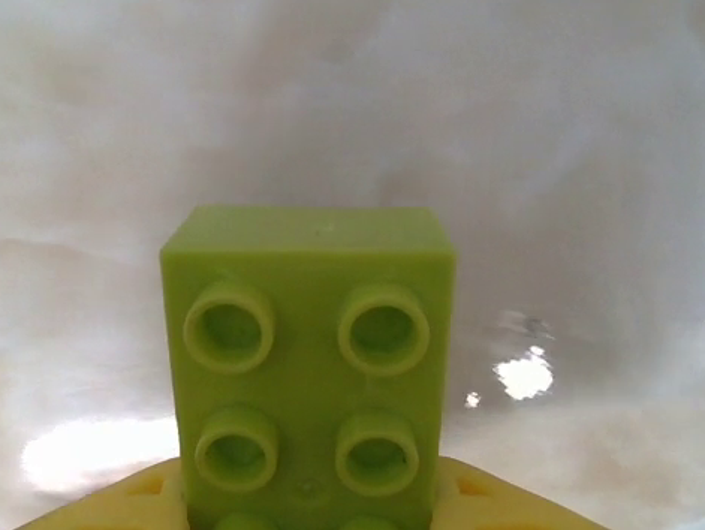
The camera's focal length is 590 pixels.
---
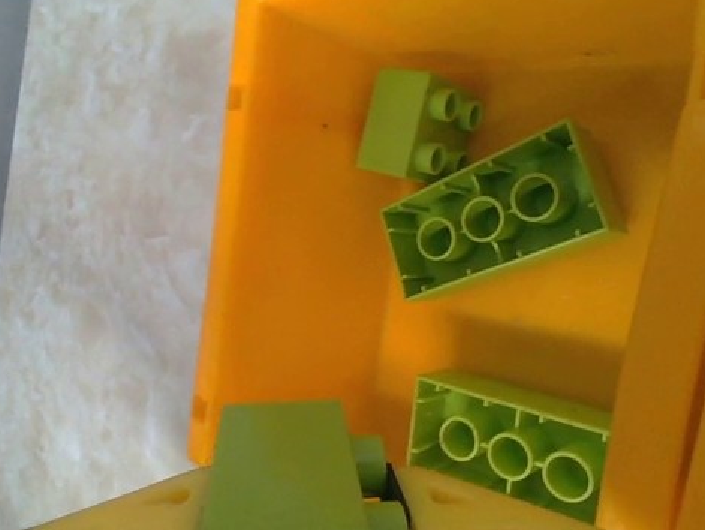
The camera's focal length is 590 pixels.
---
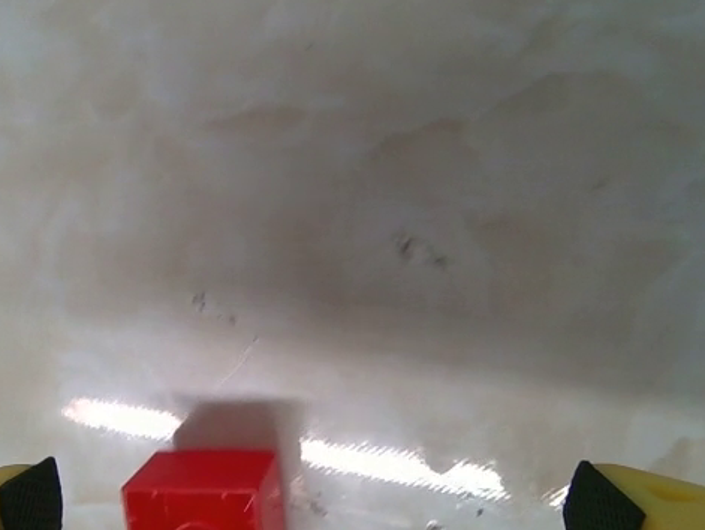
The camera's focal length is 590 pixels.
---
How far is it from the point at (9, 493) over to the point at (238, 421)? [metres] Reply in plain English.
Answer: approx 0.071 m
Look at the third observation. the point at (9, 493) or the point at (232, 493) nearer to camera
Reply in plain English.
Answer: The nearer one is the point at (9, 493).
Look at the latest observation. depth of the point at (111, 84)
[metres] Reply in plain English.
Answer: The depth is 0.139 m.
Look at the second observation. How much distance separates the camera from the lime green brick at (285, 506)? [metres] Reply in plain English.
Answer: About 0.070 m.
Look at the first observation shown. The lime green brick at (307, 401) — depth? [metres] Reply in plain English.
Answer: It's about 0.068 m away.
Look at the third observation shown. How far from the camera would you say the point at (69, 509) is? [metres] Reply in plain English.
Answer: About 0.155 m from the camera.
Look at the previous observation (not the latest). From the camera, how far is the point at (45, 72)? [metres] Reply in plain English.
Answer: About 0.407 m from the camera.
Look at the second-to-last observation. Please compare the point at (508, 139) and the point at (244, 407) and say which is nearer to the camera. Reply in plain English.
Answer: The point at (244, 407) is closest.
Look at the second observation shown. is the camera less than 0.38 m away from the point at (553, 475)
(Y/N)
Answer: Y
